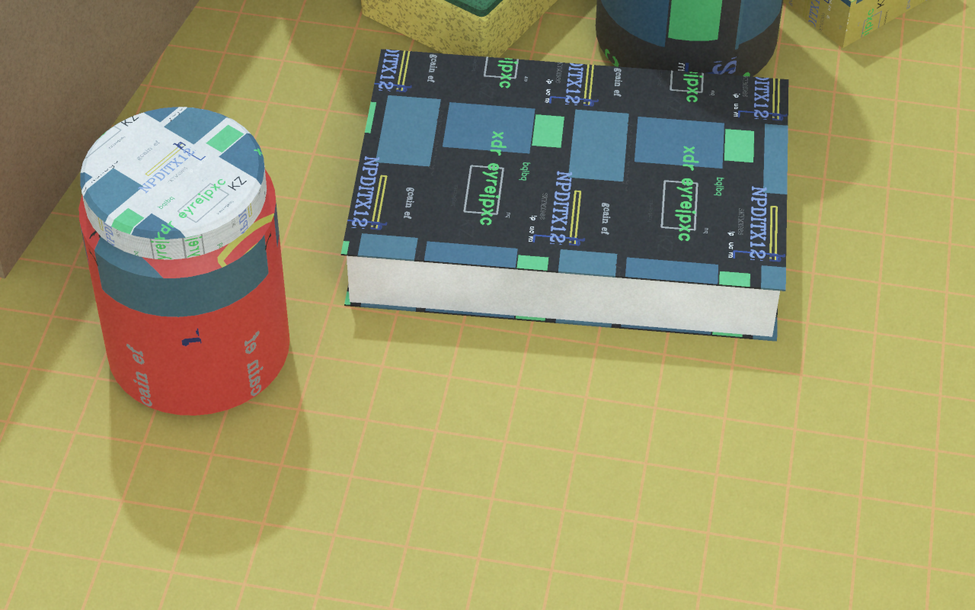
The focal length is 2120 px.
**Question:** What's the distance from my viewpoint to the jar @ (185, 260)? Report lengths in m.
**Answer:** 0.778m

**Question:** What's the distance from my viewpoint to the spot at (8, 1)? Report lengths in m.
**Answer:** 0.831m

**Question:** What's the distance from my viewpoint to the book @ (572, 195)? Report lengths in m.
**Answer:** 0.884m

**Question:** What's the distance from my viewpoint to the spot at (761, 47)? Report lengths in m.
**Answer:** 0.959m

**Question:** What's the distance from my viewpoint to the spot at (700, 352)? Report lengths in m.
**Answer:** 0.872m

